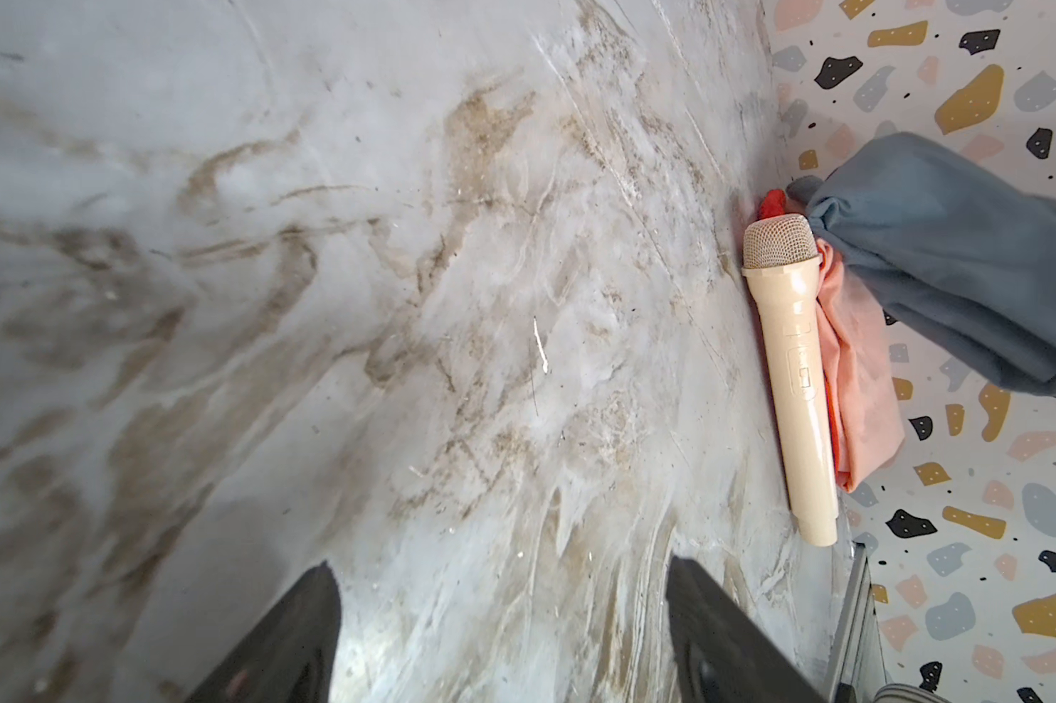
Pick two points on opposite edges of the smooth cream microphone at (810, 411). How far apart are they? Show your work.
Actual size: about 22.7 cm
Edges: (771, 217), (836, 537)
Size in pixels = sqrt((836 - 771)^2 + (537 - 217)^2) = 327 px
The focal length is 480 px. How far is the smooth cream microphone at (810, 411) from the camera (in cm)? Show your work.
Distance = focal length * actual size / size in pixels = 480 * 22.7 / 327 = 33.3 cm
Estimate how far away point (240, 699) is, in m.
0.063
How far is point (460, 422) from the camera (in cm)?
14.1
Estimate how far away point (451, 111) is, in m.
0.154
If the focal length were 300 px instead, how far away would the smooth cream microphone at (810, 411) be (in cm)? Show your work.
Distance = focal length * actual size / size in pixels = 300 * 22.7 / 327 = 20.8 cm
